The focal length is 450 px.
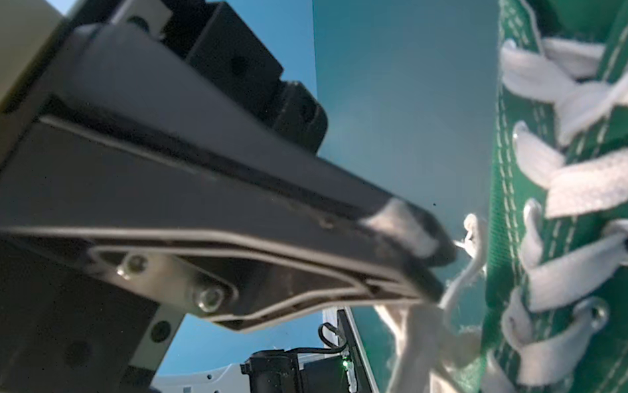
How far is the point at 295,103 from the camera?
0.489ft

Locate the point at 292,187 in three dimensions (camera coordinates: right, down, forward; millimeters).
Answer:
(-3, -1, 82)

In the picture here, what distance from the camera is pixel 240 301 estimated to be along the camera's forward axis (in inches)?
4.62

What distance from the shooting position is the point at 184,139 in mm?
91

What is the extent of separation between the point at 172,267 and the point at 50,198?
27mm

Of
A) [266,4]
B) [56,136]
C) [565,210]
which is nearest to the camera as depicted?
[565,210]

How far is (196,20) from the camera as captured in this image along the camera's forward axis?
0.137 metres

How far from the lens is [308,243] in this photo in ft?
0.257

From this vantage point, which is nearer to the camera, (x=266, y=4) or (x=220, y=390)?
(x=220, y=390)

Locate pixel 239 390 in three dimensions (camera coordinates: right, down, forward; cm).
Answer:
(-7.5, 19.6, 50.7)

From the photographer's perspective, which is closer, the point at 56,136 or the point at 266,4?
the point at 56,136

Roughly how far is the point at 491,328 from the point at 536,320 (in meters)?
0.018

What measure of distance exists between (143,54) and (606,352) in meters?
0.112

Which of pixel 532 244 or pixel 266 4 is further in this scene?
pixel 266 4

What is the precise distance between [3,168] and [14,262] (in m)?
0.017

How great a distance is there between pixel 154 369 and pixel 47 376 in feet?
0.096

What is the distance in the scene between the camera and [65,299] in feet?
0.370

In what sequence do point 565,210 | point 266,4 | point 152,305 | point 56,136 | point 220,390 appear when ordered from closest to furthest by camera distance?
point 565,210 → point 56,136 → point 152,305 → point 220,390 → point 266,4

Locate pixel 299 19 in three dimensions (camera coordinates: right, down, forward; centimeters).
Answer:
(-1.2, -23.8, 68.6)

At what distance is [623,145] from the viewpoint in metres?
0.070

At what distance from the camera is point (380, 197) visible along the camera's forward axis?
75 mm

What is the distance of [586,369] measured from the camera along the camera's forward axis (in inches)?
3.47

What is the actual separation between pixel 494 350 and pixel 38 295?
98mm
